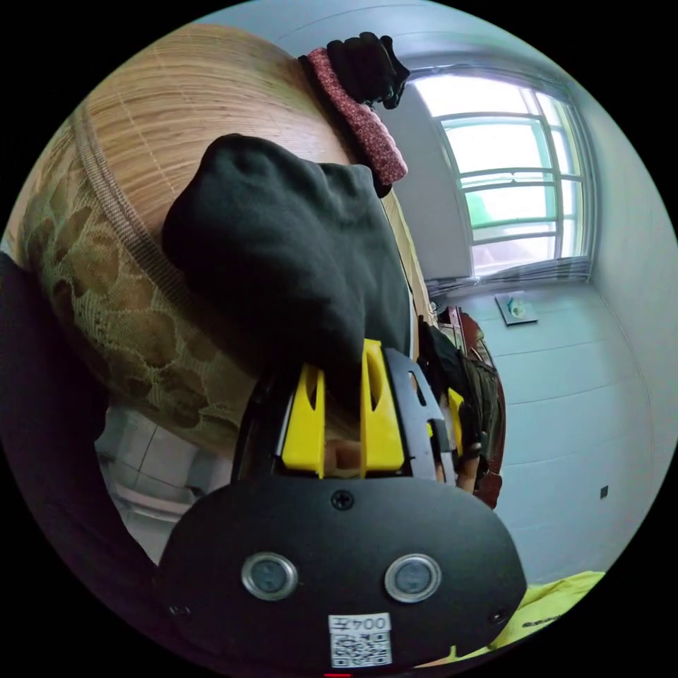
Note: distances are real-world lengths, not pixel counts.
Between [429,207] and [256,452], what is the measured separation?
2637 millimetres

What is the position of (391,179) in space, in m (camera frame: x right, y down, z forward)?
(0.174, -0.561, 0.528)

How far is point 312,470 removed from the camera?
0.06 meters

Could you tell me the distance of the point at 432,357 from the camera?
98.1cm

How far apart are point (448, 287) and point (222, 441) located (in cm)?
304.4

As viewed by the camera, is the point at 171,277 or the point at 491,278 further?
the point at 491,278

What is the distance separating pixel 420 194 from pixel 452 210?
0.43 m

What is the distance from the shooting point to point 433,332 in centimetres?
108.1

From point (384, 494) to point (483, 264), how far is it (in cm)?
330.0

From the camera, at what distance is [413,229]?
6.922 feet

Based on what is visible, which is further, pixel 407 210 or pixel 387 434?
pixel 407 210

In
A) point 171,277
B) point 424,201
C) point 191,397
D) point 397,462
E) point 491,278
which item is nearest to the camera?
point 397,462

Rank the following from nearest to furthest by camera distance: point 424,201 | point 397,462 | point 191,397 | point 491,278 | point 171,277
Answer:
point 397,462
point 171,277
point 191,397
point 424,201
point 491,278

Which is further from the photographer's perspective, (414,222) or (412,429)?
(414,222)

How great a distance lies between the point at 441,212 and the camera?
186.7 cm

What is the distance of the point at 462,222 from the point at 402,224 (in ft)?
4.70

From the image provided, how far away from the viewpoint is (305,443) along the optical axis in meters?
0.07

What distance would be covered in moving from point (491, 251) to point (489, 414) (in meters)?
2.45

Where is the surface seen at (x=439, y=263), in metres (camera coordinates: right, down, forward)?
(1.349, -1.100, 2.391)

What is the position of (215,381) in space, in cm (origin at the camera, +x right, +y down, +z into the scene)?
(-9.0, 2.6, 12.6)

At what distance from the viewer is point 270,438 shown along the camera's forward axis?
66mm

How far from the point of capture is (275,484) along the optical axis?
1.88 inches

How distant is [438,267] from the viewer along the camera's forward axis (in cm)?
244.0
